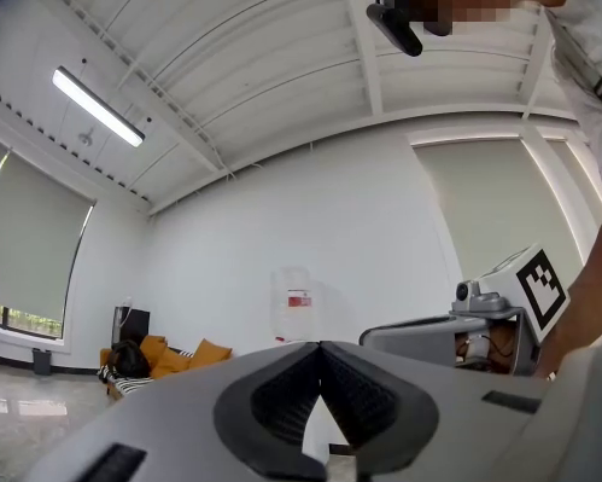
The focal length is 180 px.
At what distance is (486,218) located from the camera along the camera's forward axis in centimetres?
106.8

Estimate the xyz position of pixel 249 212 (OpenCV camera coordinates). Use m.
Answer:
(-0.559, -0.312, 1.931)

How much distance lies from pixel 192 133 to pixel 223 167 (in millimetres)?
552

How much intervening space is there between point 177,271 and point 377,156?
8.669 ft

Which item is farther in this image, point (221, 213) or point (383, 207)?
point (221, 213)

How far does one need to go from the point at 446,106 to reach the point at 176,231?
3697 mm

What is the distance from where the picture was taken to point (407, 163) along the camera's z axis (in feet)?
4.59

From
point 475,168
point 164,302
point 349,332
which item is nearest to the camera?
point 349,332

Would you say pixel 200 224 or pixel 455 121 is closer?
pixel 455 121

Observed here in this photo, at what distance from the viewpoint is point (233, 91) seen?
4.798ft

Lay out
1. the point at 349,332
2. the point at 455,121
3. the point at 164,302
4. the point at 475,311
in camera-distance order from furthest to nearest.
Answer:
the point at 164,302 > the point at 455,121 > the point at 349,332 > the point at 475,311

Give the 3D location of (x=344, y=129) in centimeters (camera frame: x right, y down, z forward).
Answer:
(42.8, -115.2, 168.4)

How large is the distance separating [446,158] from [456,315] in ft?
6.60

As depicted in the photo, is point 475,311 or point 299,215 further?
point 299,215

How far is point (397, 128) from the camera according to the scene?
1.60 m

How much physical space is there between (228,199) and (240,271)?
999 millimetres

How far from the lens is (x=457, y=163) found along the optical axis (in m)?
1.34

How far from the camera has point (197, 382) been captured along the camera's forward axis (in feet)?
0.18

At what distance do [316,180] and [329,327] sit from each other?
131.0 centimetres

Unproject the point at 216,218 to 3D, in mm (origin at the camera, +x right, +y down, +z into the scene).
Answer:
(-1034, -283, 2143)

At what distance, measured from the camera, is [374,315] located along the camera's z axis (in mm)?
1068

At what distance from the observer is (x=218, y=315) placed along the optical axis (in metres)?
1.59

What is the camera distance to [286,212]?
1.71 m
